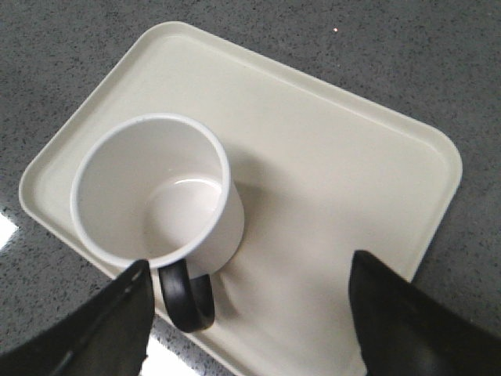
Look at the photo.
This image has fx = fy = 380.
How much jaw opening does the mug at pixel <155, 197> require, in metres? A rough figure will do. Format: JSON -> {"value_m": 0.12}
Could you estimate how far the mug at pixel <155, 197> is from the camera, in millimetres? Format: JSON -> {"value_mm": 314}
